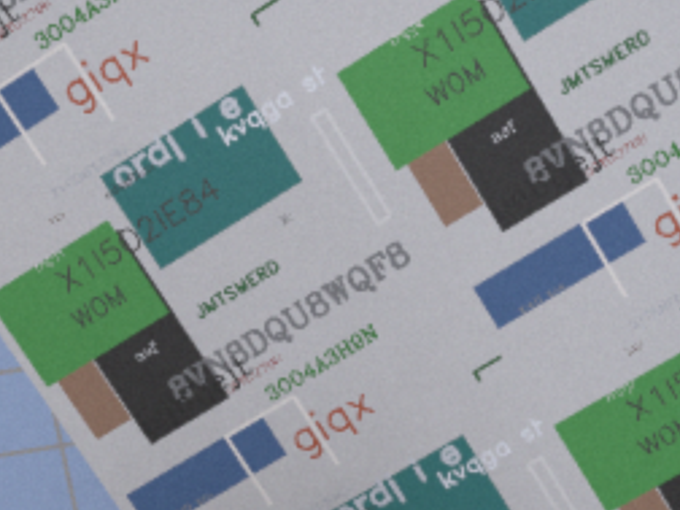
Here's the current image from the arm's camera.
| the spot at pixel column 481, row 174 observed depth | 24.5 cm. |
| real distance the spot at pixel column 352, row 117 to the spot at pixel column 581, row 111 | 5.9 cm. |
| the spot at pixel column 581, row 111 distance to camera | 24.3 cm. |
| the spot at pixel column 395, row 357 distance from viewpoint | 25.2 cm. |
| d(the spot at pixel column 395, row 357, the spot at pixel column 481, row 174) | 5.4 cm. |
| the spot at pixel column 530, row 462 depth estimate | 25.9 cm. |
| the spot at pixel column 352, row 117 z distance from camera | 24.1 cm. |
